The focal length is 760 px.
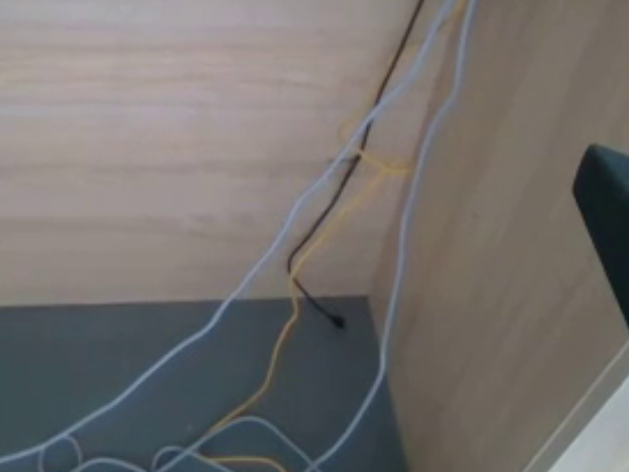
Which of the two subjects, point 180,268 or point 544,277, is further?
point 180,268

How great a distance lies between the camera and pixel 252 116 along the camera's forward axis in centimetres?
104.1

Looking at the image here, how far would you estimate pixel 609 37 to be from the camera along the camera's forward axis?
0.68 metres

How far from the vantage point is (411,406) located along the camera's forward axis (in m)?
1.18

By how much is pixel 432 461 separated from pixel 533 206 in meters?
0.46

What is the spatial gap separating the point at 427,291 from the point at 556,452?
1.116ft

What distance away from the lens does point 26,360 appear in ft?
3.98

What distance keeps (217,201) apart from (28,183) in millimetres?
274

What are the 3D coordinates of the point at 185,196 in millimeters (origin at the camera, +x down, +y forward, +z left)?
(-56, 1138, 190)

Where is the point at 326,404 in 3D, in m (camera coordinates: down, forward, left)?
(0.264, 1.245, -0.016)

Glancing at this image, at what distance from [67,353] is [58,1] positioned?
59.5 cm

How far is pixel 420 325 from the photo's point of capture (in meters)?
1.13

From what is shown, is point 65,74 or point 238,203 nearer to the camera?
point 65,74

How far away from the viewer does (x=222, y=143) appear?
1071 mm

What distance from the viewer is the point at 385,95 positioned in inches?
40.70

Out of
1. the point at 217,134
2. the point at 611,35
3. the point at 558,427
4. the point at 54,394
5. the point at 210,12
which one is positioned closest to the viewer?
the point at 611,35

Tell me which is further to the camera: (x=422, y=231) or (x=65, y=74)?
(x=422, y=231)

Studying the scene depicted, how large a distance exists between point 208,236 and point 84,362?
11.26 inches

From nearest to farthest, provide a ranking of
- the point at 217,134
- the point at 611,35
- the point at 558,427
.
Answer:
the point at 611,35 → the point at 558,427 → the point at 217,134

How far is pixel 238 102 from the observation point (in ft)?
3.35

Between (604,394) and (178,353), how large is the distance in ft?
2.36

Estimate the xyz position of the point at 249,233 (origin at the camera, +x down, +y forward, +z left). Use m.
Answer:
(-0.002, 1.218, 0.101)

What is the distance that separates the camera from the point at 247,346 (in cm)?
128.4
